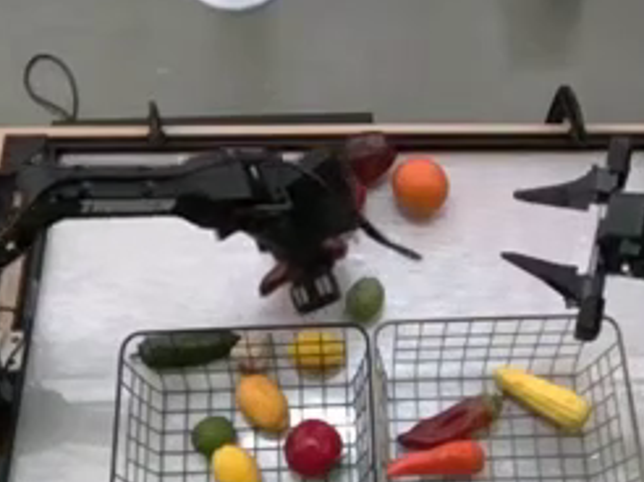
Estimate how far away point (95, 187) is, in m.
0.74
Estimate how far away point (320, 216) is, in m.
0.94
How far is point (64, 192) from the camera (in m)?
0.72
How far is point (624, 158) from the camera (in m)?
0.74
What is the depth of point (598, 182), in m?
0.75
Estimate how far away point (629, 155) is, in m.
0.74
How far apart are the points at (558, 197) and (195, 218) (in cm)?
34.7
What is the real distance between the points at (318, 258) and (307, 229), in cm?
5.3
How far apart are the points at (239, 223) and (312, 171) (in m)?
0.09
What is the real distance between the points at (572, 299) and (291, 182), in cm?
30.3
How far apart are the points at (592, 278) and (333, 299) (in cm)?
31.2
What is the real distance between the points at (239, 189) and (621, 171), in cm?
35.5
